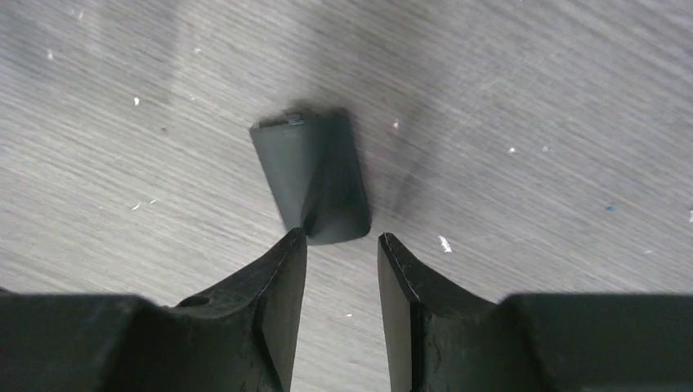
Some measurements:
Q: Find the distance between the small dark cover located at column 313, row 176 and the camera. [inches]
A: 5.5in
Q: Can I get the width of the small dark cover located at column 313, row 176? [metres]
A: 0.039m
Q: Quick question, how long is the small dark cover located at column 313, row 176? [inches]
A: 2.3in
